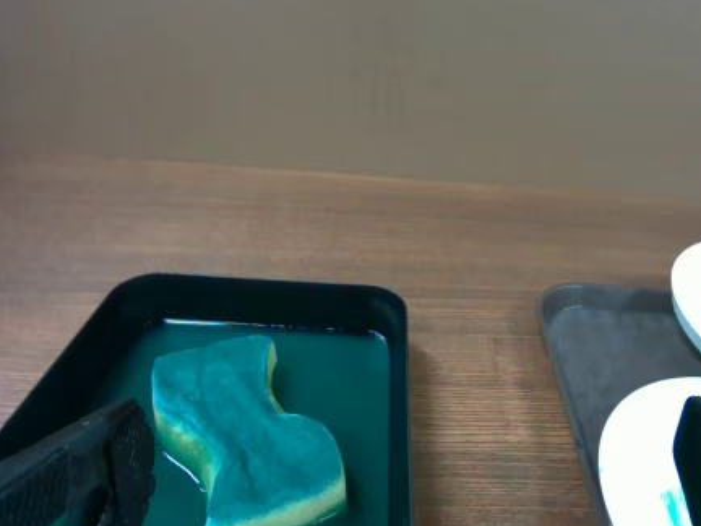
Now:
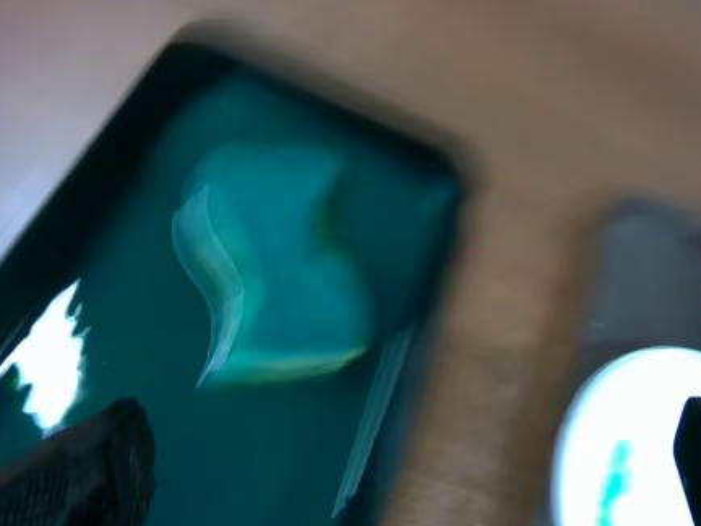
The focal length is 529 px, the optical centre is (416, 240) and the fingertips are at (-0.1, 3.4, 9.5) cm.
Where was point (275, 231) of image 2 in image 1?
[228, 401]
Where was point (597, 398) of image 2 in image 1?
[611, 438]
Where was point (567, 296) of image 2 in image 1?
[540, 390]
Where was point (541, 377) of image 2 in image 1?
[552, 464]
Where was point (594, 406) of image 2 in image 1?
[612, 447]
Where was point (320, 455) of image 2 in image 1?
out of view
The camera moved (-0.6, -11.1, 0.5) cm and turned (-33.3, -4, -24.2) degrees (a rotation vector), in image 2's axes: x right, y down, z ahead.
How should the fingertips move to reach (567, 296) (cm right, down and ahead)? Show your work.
Match in image 1: (540, 390)
Lens distortion: small
Corrected for the turn = (540, 390) rotated by (33.3, 4, 24.2) degrees = (569, 130)
Disparity in y = 130 - 296 = -166 px
Pixels from centre = 130 - 240 = -110 px
Depth = (focal length * move down - pixels from centre * move ahead) / disparity = (529 * (-11.1) - (-110) * 0.5) / (-166) = (-5871.9 - (-55)) / (-166) = -5816.9 / (-166) = 35.0 cm
Right of the camera = (x - centre x) * depth / focal length = (567 - 416) * 35.0 / 529 = 10.0 cm
Down from the camera = (y - centre y) * depth / focal length = (296 - 240) * 35.0 / 529 = 3.7 cm
Offset = (right, down, depth) - fingertips = (10.0, 3.7, 35.0) - (-0.1, 3.4, 9.5) = (10.1, 0.3, 25.5) cm
Would closing now pinch that exact spot? no
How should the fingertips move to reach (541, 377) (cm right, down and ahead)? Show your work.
Match in image 1: (552, 464)
Lens distortion: small
Corrected for the turn = (552, 464) rotated by (33.3, 4, 24.2) degrees = (543, 194)
Disparity in y = 194 - 377 = -183 px
Pixels from centre = 194 - 240 = -46 px
Depth = (focal length * move down - pixels from centre * move ahead) / disparity = (529 * (-11.1) - (-46) * 0.5) / (-183) = (-5871.9 - (-23)) / (-183) = -5848.9 / (-183) = 32.0 cm
Right of the camera = (x - centre x) * depth / focal length = (541 - 416) * 32.0 / 529 = 7.6 cm
Down from the camera = (y - centre y) * depth / focal length = (377 - 240) * 32.0 / 529 = 8.3 cm
Offset = (right, down, depth) - fingertips = (7.6, 8.3, 32.0) - (-0.1, 3.4, 9.5) = (7.7, 4.9, 22.5) cm
Would closing now pinch that exact spot? no
